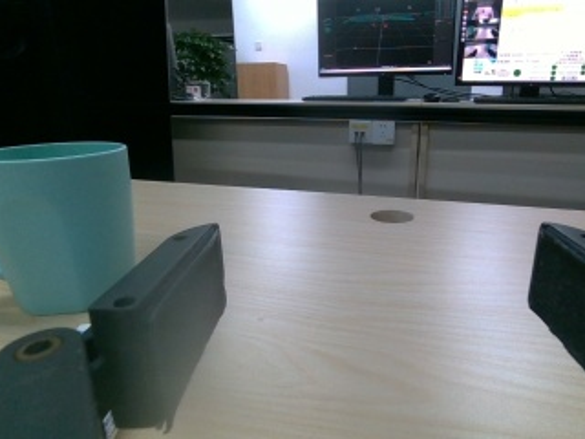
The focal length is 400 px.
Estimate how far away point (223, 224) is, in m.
0.426
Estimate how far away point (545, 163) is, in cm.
138.1
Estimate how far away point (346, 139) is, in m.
1.500
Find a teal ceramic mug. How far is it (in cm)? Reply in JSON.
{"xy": [48, 189], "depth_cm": 22.1}
